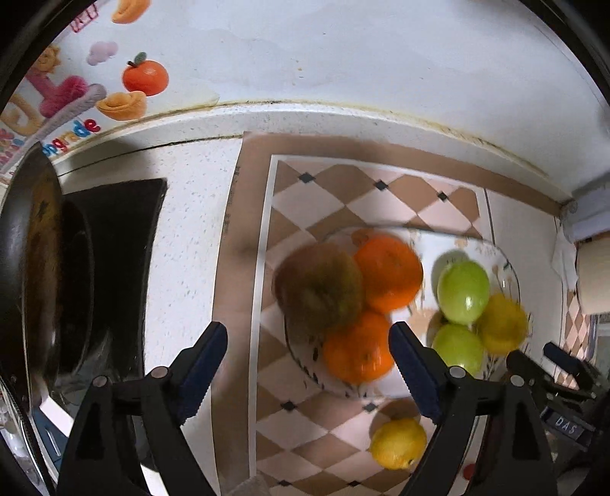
### If a tool sweeps the oranges @ (388, 272) leftward in the camera image, does the oranges @ (388, 272) get closer to the dark hob @ (122, 259)?
Yes.

### If this photo were flipped left-to-right, would the oranges @ (388, 272) be to the right or left of the dark hob @ (122, 259)?
Left.

### Suppose you list the objects from nearest to farthest relative to the camera. Is the dark hob @ (122, 259) listed later than the brown pear @ (318, 290)?
Yes.

### Pulled directly away from the camera, would the brown pear @ (318, 290) lead the way ahead of the dark hob @ (122, 259)?
No.

